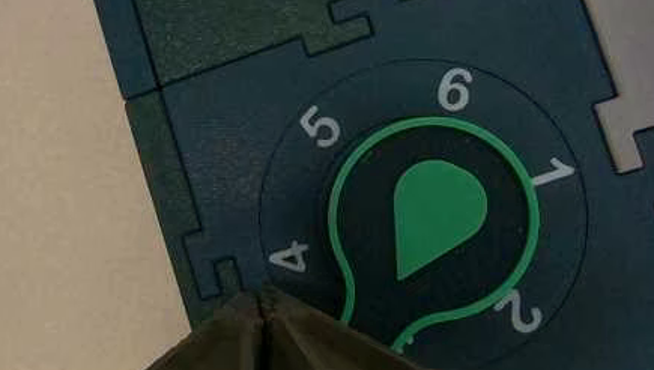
* **the surface at (546, 51)/the knob at pixel (435, 223) closer to camera:** knob at pixel (435, 223)
* **the surface at (68, 286)/the surface at (552, 230) closer to camera:** surface at (552, 230)
* **the surface at (215, 355)/the surface at (149, 181) closer to camera:** surface at (215, 355)
* **the surface at (36, 5) observed depth (millimetres):** 246
* **estimated 3D distance, the knob at pixel (435, 223) to the surface at (552, 230) (millimetres):** 35
* **the surface at (89, 244) camera range (millimetres):** 242
